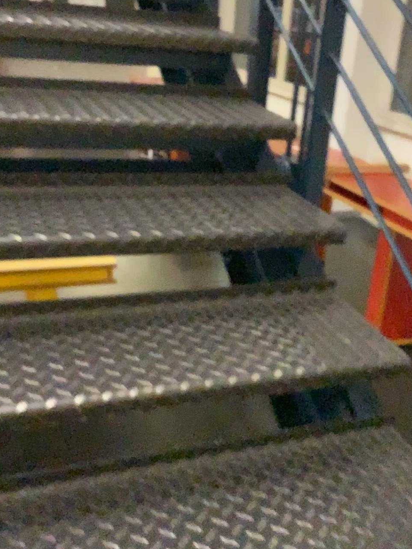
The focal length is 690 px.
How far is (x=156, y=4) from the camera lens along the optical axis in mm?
2110

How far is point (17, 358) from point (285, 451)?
0.52m

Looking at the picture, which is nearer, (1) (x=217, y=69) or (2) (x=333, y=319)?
(2) (x=333, y=319)

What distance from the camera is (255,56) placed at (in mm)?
1940

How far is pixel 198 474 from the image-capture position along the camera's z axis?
1.23m

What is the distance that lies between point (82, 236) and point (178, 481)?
0.50 meters

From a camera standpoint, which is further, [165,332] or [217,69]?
[217,69]

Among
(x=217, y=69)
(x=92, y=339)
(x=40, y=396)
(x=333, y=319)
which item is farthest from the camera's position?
(x=217, y=69)

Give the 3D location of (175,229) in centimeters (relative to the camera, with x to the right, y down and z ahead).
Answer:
(-6, -9, 142)

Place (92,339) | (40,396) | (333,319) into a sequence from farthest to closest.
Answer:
(333,319) → (92,339) → (40,396)

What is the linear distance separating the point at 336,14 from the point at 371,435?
3.32ft

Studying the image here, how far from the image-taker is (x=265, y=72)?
197 cm

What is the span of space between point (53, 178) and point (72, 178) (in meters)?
0.04

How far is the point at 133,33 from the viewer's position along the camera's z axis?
1823 mm

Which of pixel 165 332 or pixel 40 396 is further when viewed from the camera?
pixel 165 332

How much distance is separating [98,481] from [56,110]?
90 cm

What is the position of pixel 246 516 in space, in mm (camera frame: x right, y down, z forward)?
(66, 392, 1133)

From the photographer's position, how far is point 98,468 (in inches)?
47.3

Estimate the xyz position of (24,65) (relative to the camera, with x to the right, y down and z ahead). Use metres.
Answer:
(-0.45, -0.52, 1.75)

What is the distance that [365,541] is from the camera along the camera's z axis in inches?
43.0

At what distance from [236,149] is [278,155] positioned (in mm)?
124

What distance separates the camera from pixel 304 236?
1513mm

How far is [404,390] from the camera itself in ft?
11.6
